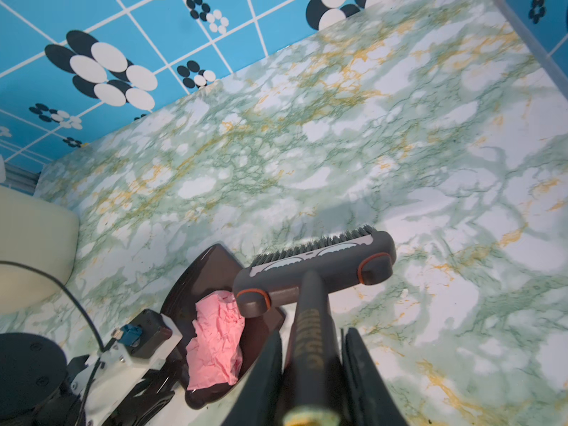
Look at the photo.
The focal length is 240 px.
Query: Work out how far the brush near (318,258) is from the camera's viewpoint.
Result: 16.0 cm
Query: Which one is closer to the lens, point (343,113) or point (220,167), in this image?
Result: point (343,113)
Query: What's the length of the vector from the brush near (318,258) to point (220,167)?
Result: 34.1 cm
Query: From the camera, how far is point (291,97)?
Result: 43.4 cm
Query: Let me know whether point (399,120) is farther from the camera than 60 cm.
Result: no
